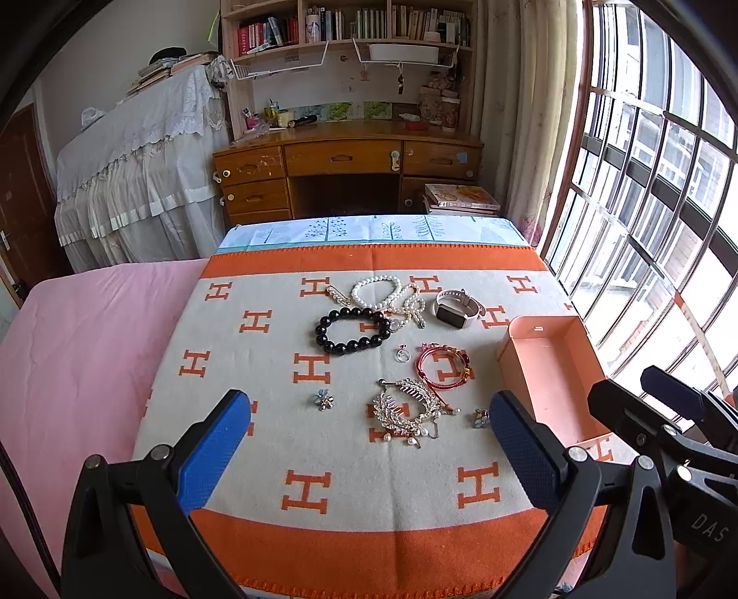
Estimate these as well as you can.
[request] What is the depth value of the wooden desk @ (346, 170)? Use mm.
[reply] Roughly 1097 mm
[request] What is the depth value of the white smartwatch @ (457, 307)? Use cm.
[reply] Roughly 40.6 cm
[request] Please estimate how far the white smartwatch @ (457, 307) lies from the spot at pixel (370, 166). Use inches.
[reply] Roughly 36.0 in
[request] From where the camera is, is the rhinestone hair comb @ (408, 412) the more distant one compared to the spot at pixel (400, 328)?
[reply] No
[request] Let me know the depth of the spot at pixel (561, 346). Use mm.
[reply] Roughly 343 mm
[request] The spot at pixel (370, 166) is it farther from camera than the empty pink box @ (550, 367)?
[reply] Yes
